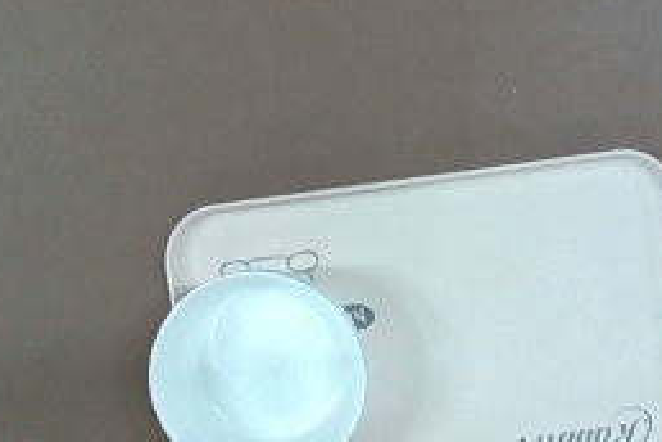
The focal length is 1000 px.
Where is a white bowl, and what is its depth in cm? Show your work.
Position in the image: (255, 358)
Endpoints: (150, 377), (365, 377)
Span in pixels = 365 - 150 = 215 px
True span ≈ 11.9 cm
Distance from the camera = focal length · true span / span in pixels = 1000 · 11.9 / 215 = 55.3 cm
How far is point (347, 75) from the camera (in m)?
0.581
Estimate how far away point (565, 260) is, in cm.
59.2
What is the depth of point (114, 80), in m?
0.581
